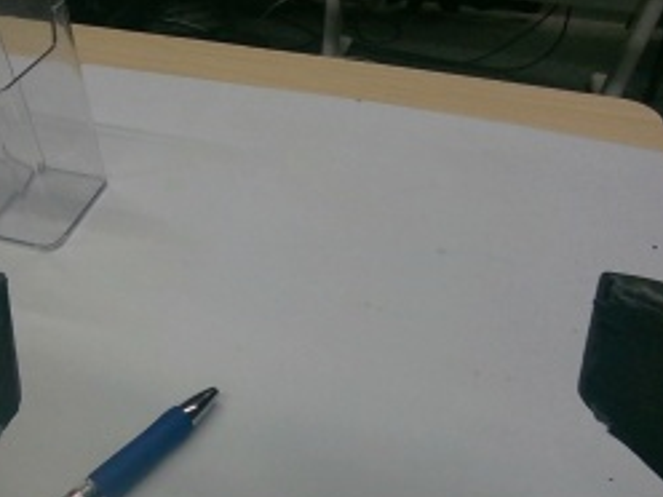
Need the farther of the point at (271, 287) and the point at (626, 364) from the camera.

The point at (271, 287)

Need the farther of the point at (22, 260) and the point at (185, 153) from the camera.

The point at (185, 153)

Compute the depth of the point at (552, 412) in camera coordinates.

229 millimetres

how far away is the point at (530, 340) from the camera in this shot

252 millimetres

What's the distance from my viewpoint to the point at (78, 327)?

235 millimetres

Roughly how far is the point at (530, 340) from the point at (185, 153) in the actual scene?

202 millimetres

